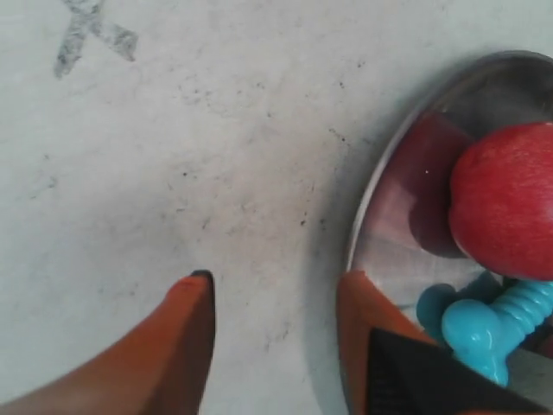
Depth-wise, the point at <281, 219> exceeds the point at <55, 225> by 4 cm.
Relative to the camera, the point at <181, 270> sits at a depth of 16 cm.
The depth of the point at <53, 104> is 14 cm.
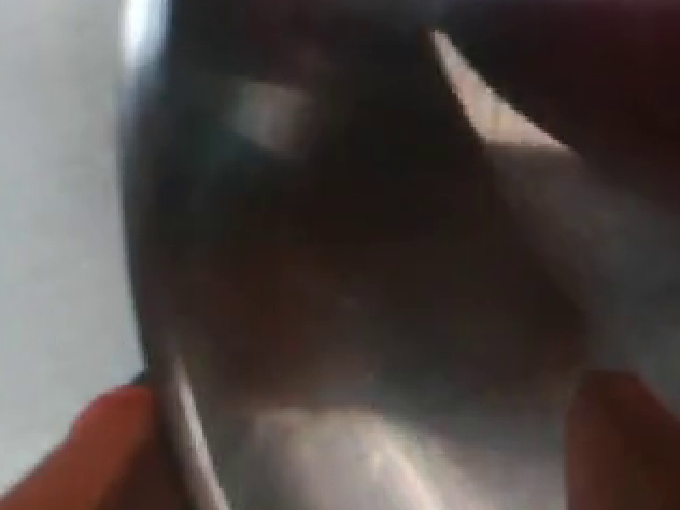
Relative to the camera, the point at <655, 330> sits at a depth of 12 cm.
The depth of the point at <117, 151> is 11 cm.
